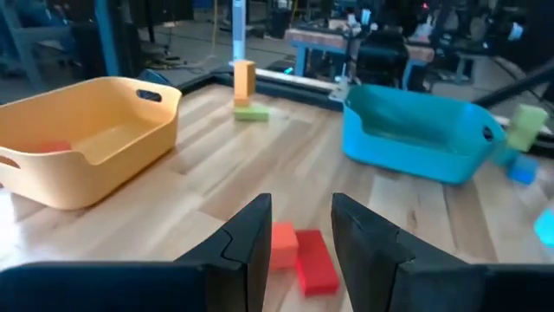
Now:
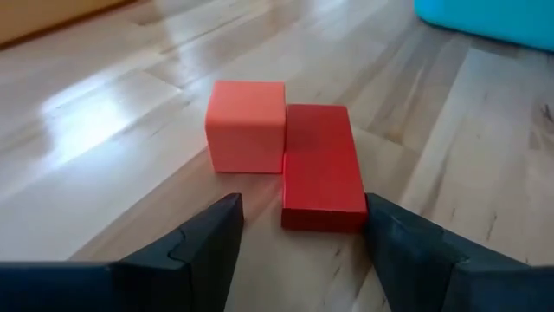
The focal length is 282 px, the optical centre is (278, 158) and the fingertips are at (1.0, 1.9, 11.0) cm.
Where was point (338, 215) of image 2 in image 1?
[325, 287]
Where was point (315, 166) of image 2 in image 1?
[310, 264]
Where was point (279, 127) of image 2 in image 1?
[295, 248]
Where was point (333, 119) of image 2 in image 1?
[315, 237]
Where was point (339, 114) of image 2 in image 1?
[317, 234]
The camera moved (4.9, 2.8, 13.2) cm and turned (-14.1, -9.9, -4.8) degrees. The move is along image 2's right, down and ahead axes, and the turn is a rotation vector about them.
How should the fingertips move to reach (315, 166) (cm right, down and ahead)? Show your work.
Same point in image 1: (310, 264)
Lens distortion: small
Corrected for the turn = (310, 264) rotated by (14.1, 9.9, 4.8) degrees = (351, 196)
Disparity in x = 351 - 315 = 36 px
Pixels from centre = 351 - 278 = 73 px
Depth = (focal length × move right - pixels from centre × move ahead) / disparity = (282 × 4.9 - 73 × 13.2) / 36 = (1381.8 - 963.6) / 36 = 418.2 / 36 = 11.6 cm
Right of the camera = (x - centre x) × depth / focal length = (315 - 278) × 11.6 / 282 = 1.5 cm
Down from the camera = (y - centre y) × depth / focal length = (166 - 158) × 11.6 / 282 = 0.3 cm
Offset = (right, down, depth) - fingertips = (1.5, 0.3, 11.6) - (1.0, 1.9, 11.0) = (0.5, -1.6, 0.6) cm
Would closing now pinch that exact spot? maybe
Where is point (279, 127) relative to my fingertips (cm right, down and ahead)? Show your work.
Same point in image 1: (295, 248)
Lens distortion: small
Corrected for the turn = (295, 248) rotated by (14.1, 9.9, 4.8) degrees = (338, 180)
Disparity in x = 338 - 279 = 59 px
Pixels from centre = 338 - 278 = 60 px
Depth = (focal length × move right - pixels from centre × move ahead) / disparity = (282 × 4.9 - 60 × 13.2) / 59 = (1381.8 - 792) / 59 = 589.8 / 59 = 10.0 cm
Right of the camera = (x - centre x) × depth / focal length = (279 - 278) × 10.0 / 282 = 0.0 cm
Down from the camera = (y - centre y) × depth / focal length = (127 - 158) × 10.0 / 282 = -1.1 cm
Offset = (right, down, depth) - fingertips = (0.0, -1.1, 10.0) - (1.0, 1.9, 11.0) = (-1.0, -3.0, -1.0) cm
Would closing now pinch that exact spot? no
